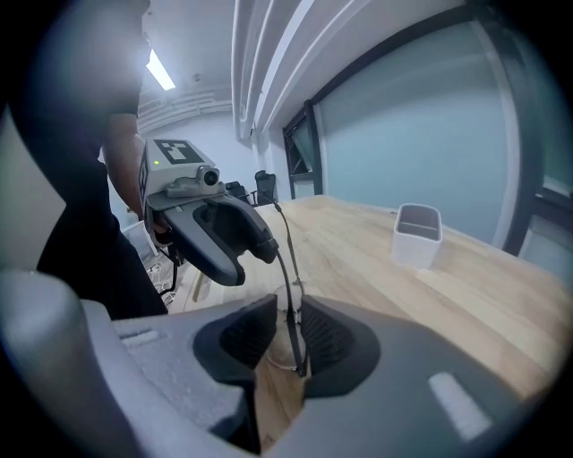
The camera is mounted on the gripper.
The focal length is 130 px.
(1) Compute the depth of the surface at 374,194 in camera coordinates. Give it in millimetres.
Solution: 967 millimetres.
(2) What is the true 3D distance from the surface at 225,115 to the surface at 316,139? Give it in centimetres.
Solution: Roughly 265.1 centimetres.
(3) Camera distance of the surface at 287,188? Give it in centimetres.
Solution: The depth is 250.3 centimetres.
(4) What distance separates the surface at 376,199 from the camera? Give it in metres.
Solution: It's 0.966 metres away.
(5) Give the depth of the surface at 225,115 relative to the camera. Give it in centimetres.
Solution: It's 248.1 centimetres away.
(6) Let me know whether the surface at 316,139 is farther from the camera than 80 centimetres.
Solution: yes
